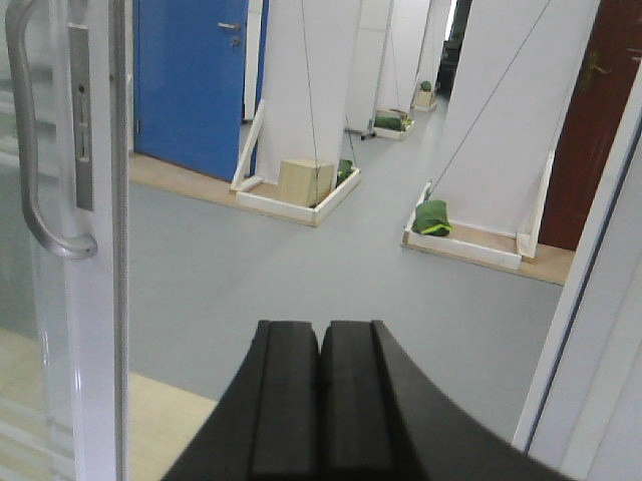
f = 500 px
real distance the spot at pixel (232, 310) to the spot at pixel (393, 277) (m): 0.86
the spot at pixel (261, 273) distance from lens (m): 2.31
camera-to-spot at pixel (232, 310) distance (m): 1.98
further back: the spot at pixel (304, 354) or the spot at pixel (393, 277): spot at pixel (393, 277)
the spot at pixel (324, 286) vs the spot at pixel (44, 334) closest: spot at pixel (44, 334)
depth at the spot at pixel (312, 270) (m): 2.40
